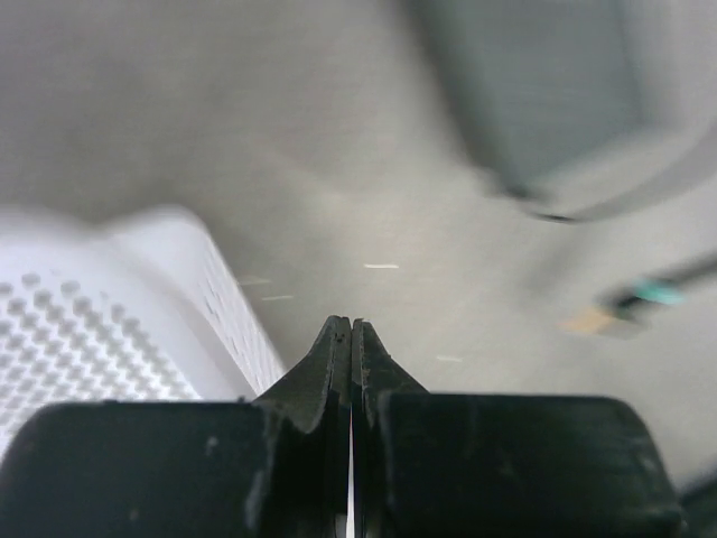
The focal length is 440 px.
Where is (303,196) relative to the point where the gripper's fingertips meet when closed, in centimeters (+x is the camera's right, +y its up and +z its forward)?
(-2.2, 5.2, 4.7)

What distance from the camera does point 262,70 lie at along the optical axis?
16.8 centimetres

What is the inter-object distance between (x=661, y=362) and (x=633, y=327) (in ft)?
0.120

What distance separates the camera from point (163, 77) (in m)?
0.169

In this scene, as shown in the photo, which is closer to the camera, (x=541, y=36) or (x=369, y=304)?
(x=541, y=36)

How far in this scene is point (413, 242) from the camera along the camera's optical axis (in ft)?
0.688

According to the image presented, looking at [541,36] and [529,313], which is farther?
[529,313]

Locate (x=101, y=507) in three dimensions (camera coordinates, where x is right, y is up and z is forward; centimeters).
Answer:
(-1.7, -1.6, 2.9)

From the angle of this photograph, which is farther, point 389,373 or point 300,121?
point 300,121

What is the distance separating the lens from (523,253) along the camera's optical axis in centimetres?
21.3

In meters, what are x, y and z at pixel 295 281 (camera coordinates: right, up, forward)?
(-0.032, -0.005, 0.220)

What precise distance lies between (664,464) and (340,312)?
262 mm

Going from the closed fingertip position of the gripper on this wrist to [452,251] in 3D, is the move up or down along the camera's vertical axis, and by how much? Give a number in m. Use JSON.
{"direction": "up", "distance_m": 0.028}

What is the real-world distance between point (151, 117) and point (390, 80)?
97 millimetres

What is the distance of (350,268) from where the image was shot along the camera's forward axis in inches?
8.54

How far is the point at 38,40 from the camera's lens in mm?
162

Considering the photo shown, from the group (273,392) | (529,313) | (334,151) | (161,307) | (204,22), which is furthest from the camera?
(529,313)

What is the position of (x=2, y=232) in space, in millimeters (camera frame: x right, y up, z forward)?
(-160, 17, 195)

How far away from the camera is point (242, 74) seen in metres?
0.169

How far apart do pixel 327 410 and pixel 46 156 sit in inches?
7.29

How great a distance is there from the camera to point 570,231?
20.8 cm

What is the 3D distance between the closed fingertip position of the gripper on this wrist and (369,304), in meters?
0.080

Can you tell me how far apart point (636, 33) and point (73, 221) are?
24.8cm

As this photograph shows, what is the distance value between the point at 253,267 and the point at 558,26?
6.43 inches

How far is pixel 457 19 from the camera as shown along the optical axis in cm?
16.1

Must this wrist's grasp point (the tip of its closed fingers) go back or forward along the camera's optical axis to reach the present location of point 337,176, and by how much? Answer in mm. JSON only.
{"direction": "forward", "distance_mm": 42}

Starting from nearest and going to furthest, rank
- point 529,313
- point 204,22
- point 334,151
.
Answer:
point 204,22 → point 334,151 → point 529,313
